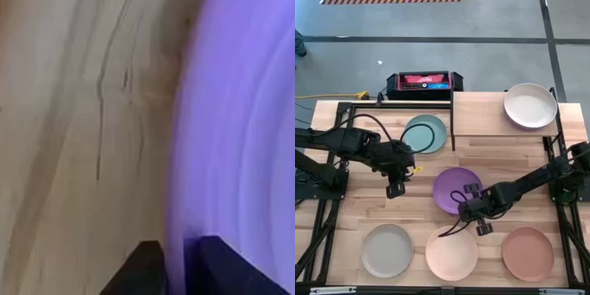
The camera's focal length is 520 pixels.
**How far back from the lens is the spot at [241, 79]? Report lengths in metres. Number only.**
0.124

**Distance between the spot at [67, 64] and the spot at [62, 93] please
Report lengths in metres. Number only.**
0.007

**Estimate the distance from the camera to the spot at [58, 19]. Report lengths in metres. Number only.**
0.132

**Estimate the true distance between the spot at [72, 26] and the spot at [58, 19]. Report lengths in metres. Number only.**
0.004

**Camera-to-spot at [72, 26] range? Report lengths in metres. Number only.**
0.132

**Tell me the distance from the camera to the spot at [257, 23]. Report lengths in metres. Number only.**
0.124

